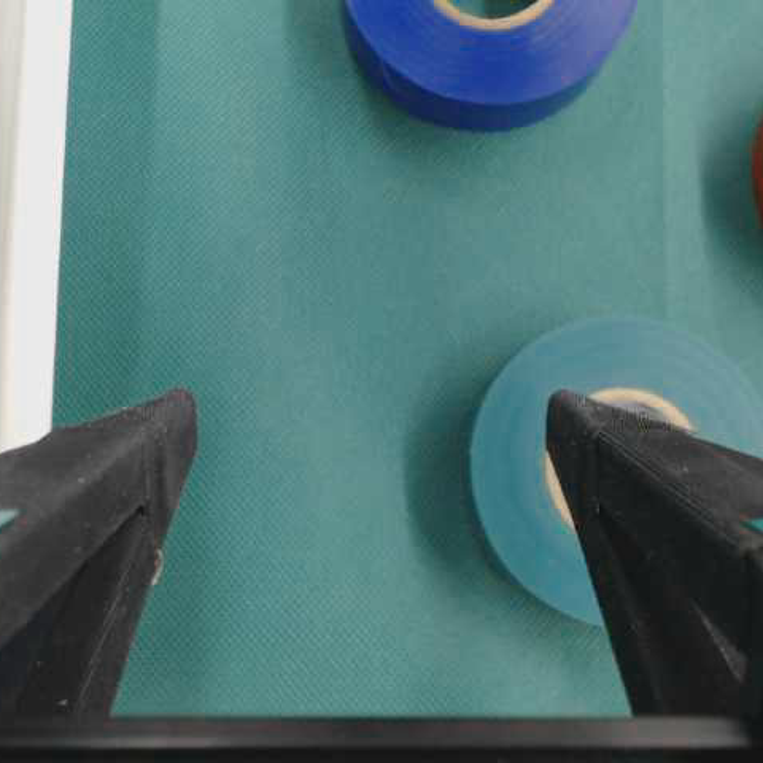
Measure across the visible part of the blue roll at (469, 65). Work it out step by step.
Real span: about 5.9 cm
Edge pixels: (360, 65), (601, 65)
Span in pixels = 601 - 360 = 241 px
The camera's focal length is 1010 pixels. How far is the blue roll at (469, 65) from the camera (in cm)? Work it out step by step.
Depth = focal length * real span / span in pixels = 1010 * 5.9 / 241 = 24.7 cm
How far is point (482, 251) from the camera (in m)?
0.254
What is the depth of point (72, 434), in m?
0.138
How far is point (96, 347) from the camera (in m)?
0.245
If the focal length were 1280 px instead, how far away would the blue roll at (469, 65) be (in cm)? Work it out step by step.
Depth = focal length * real span / span in pixels = 1280 * 5.9 / 241 = 31.3 cm
